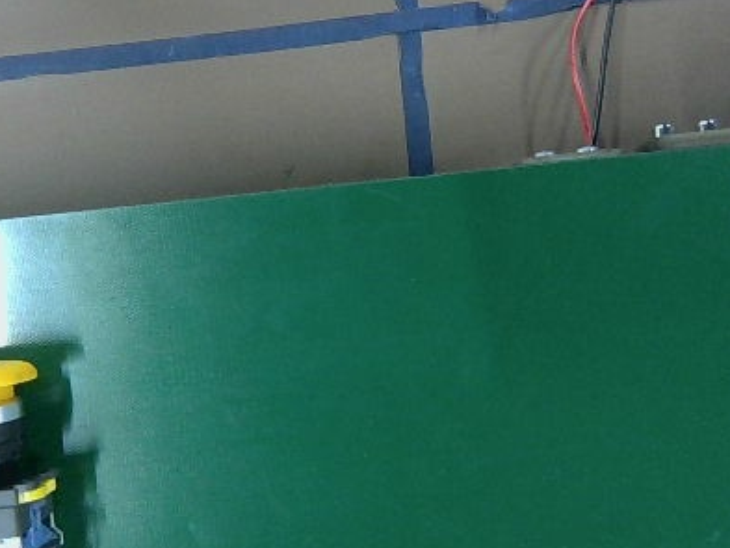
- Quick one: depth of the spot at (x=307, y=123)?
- about 14.3 inches
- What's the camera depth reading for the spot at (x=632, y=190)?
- about 11.5 inches
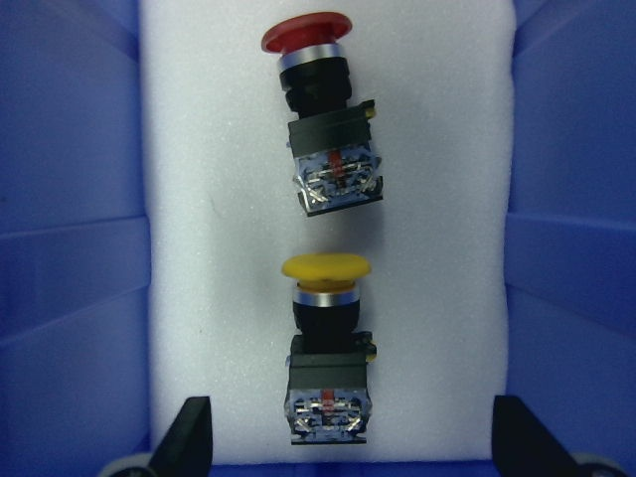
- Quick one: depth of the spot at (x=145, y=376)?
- about 8.6 inches
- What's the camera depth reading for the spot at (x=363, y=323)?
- about 8.7 inches
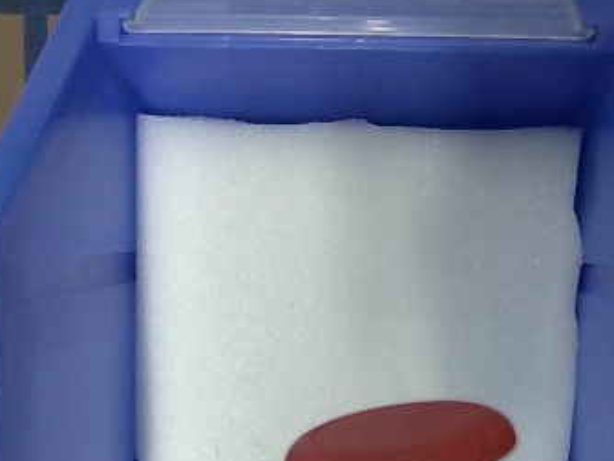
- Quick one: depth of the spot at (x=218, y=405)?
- about 13.1 inches
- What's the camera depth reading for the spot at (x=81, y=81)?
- about 11.3 inches
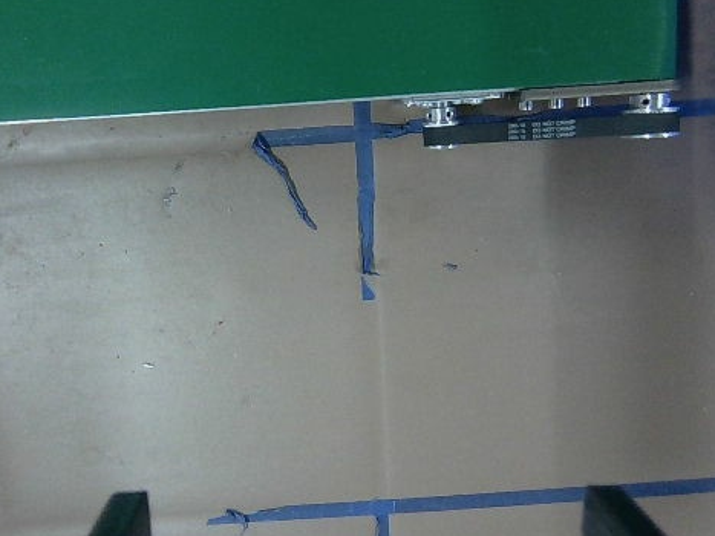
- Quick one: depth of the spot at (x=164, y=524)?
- about 18.1 inches
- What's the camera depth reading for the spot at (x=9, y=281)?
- about 16.7 inches
